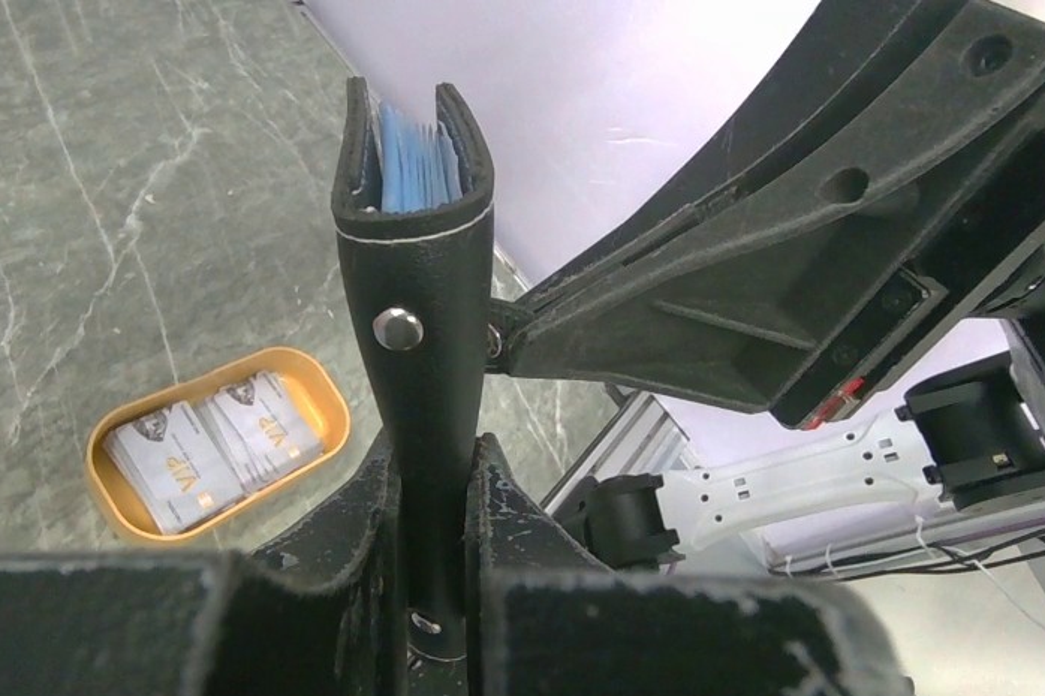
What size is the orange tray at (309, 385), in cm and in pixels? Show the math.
Actual size: about 19.5 cm
Edge pixels: (97, 502), (333, 384)
Size in the image = sqrt((333 - 97)^2 + (502 - 384)^2) = 264 px
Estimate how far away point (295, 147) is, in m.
0.706
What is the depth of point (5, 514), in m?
0.412
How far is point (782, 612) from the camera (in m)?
0.032
